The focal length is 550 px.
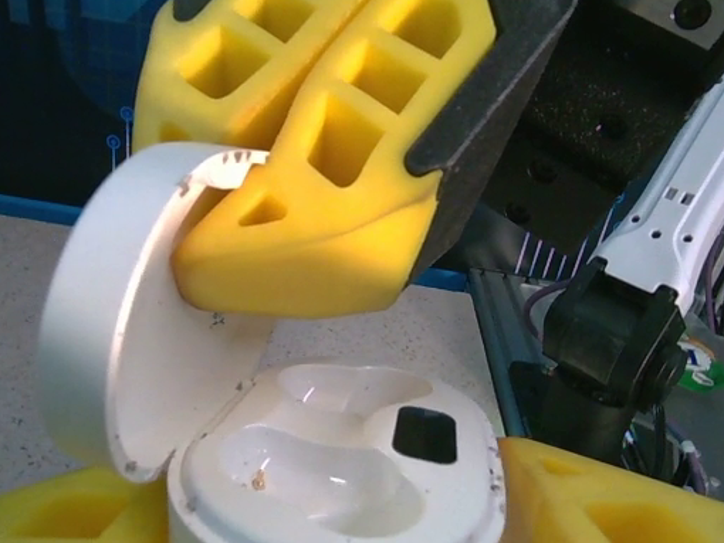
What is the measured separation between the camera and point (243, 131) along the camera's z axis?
7.7 cm

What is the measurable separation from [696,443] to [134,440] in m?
0.538

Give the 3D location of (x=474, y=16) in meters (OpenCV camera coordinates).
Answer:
(0.016, -0.037, 0.079)

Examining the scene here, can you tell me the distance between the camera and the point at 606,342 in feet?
1.184

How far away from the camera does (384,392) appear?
8.0cm

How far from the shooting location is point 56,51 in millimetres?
642

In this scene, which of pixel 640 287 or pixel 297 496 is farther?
pixel 640 287

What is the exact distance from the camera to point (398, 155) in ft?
0.242

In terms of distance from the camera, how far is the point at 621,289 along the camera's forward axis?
1.212 ft

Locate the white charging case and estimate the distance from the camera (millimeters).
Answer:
[337,494], 60 millimeters

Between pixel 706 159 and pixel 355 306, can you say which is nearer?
pixel 355 306

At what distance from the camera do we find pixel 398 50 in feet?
0.257

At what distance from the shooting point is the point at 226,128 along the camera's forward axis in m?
0.076

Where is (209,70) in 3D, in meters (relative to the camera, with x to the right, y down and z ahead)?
(-0.024, -0.031, 0.084)

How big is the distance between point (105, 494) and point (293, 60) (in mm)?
63

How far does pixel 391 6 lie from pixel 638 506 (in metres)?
0.074

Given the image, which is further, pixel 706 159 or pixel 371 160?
pixel 706 159
